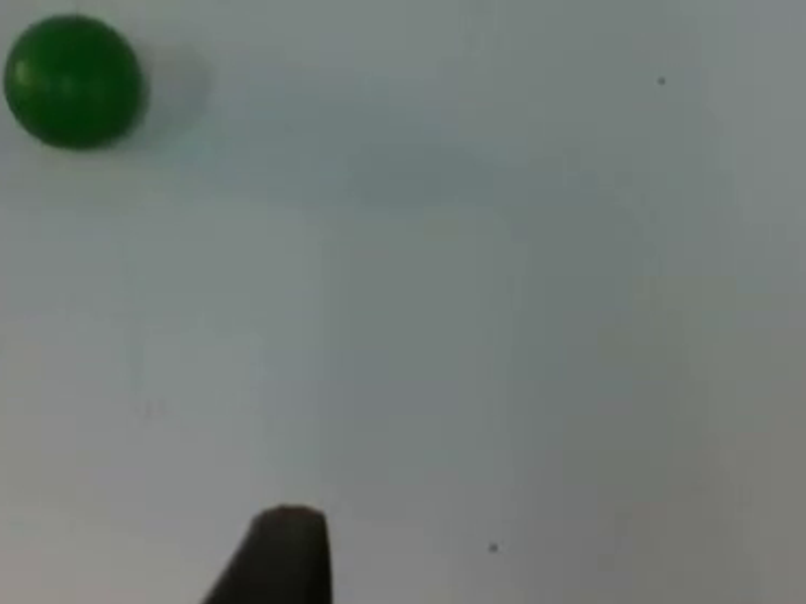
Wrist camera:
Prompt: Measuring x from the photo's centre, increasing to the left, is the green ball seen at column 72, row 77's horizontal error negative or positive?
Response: positive

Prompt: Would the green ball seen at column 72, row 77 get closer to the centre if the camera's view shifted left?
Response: yes

